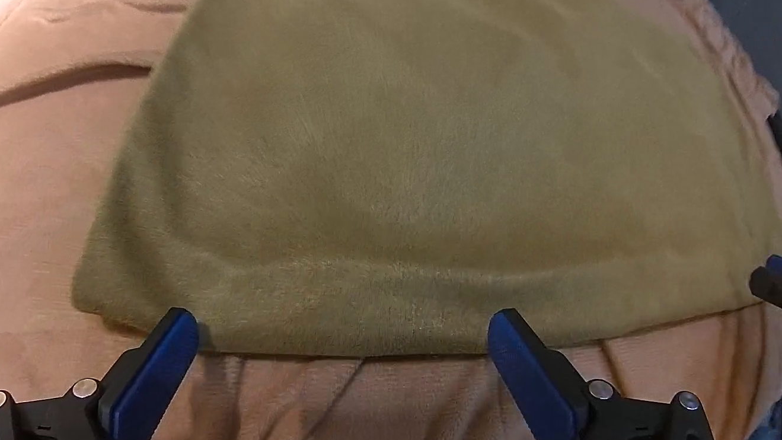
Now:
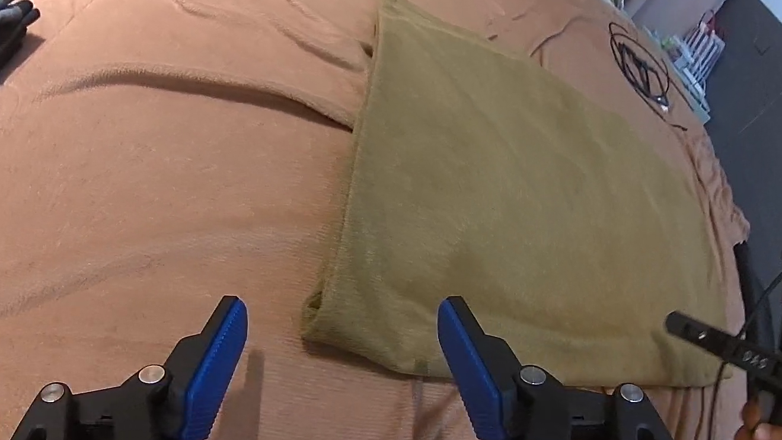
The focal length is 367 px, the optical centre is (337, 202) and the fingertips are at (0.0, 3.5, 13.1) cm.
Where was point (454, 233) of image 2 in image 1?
[289, 151]
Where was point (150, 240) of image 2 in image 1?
out of view
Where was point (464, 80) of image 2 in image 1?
out of view
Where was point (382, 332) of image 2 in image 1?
[161, 295]
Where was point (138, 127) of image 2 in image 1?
out of view
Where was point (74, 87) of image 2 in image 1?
out of view
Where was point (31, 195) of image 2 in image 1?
out of view
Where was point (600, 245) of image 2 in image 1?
[563, 124]
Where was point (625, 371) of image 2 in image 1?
[629, 306]
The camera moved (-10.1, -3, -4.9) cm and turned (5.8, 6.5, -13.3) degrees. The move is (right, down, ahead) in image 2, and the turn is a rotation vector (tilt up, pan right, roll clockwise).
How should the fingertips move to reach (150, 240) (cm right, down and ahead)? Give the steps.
Same point in image 1: out of view, so can't triangulate
Depth by eye ≈ 15.5 cm
Right of the camera ≈ -8.7 cm
Down from the camera ≈ 1.8 cm
From the fingertips = (right, down, depth) - fingertips = (-8.7, 1.8, 15.5) - (0.0, 3.5, 13.1) = (-8.7, -1.7, 2.4) cm
If I closed now, would that point be between the fingertips? no
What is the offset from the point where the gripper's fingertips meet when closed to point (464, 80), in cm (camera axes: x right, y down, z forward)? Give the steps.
Same point in image 1: out of view, so can't triangulate
Depth by eye ≈ 27.9 cm
Right of the camera ≈ 10.6 cm
Down from the camera ≈ -10.2 cm
From the fingertips = (right, down, depth) - fingertips = (10.6, -10.2, 27.9) - (0.0, 3.5, 13.1) = (10.6, -13.7, 14.8) cm
If I closed now, would that point be between the fingertips? no
